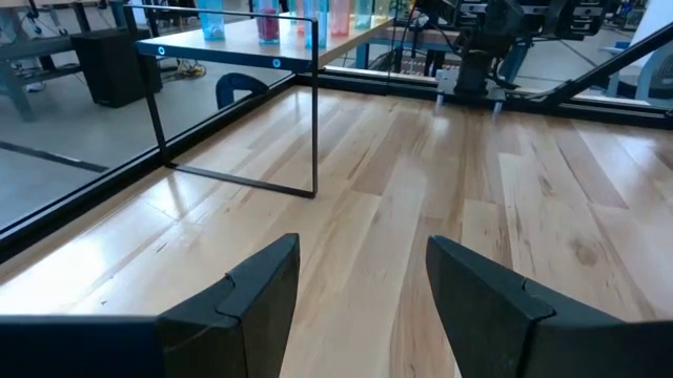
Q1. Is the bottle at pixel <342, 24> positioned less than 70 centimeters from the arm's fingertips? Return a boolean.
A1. True

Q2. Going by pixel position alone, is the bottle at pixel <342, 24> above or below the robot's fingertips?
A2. Above

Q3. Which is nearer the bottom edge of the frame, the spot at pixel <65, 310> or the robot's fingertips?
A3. The spot at pixel <65, 310>

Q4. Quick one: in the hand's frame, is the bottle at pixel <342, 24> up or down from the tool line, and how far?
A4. 10.8 centimeters up

